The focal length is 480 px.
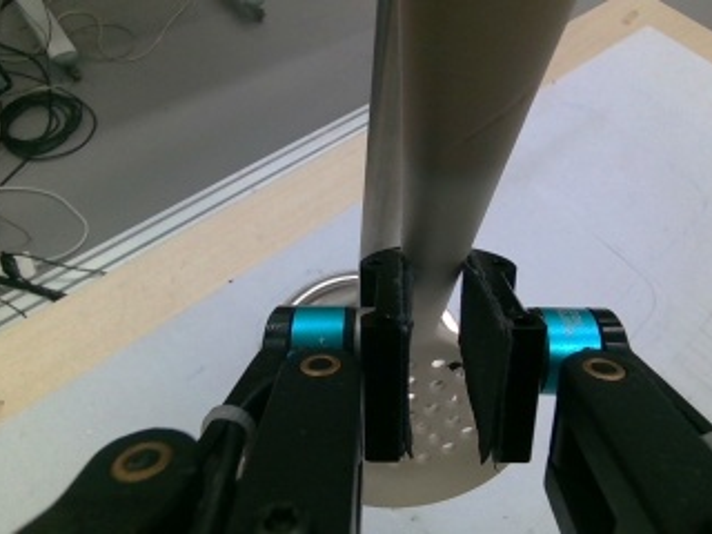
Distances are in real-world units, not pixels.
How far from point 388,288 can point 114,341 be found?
0.332 metres

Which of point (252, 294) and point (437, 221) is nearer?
point (437, 221)

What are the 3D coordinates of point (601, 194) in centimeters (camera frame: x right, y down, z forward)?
(22.8, -6.7, 43.2)

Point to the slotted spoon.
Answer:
(472, 134)

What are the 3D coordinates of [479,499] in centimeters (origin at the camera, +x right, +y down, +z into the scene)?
(7.9, 14.8, 30.1)

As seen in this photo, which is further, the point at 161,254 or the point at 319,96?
the point at 319,96

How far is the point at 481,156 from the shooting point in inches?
3.08

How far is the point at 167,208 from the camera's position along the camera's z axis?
1.223 meters

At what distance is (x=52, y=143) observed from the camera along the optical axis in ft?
4.256

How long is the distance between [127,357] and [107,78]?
1361mm

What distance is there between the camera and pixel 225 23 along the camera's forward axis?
1582mm

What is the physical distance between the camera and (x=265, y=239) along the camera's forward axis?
40.9cm

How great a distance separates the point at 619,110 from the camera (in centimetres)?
49.2

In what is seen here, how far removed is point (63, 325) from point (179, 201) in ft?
3.006

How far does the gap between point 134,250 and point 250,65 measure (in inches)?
27.36

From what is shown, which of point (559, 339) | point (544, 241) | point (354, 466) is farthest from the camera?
point (544, 241)

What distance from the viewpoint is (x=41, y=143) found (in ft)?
4.243

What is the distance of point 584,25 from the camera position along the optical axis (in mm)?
589
